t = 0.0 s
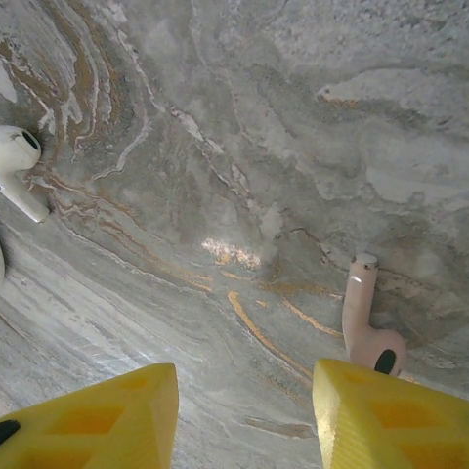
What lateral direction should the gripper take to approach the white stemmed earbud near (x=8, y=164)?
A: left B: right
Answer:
A
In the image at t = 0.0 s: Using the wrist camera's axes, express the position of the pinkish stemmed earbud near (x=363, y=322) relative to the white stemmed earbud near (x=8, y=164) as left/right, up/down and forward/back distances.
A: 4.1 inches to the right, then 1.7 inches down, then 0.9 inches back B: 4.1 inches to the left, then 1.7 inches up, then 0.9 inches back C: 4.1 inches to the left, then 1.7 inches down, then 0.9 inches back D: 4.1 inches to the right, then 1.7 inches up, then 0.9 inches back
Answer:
A
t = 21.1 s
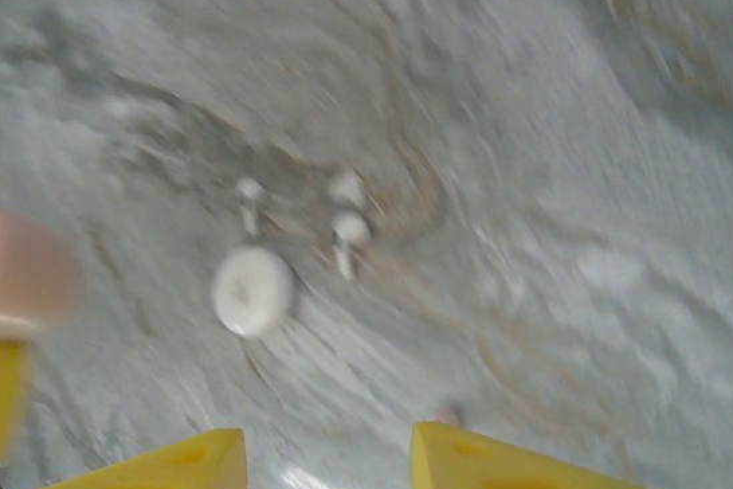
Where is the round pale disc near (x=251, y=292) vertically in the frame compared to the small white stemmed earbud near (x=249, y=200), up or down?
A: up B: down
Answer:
B
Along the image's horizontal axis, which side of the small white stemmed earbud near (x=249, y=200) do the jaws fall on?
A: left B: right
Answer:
B
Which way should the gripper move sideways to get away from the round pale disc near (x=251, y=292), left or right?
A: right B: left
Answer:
A
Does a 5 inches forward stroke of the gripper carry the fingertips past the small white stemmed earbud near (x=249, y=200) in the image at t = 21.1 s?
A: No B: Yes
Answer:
A
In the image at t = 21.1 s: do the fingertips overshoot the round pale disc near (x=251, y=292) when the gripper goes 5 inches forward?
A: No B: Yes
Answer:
A
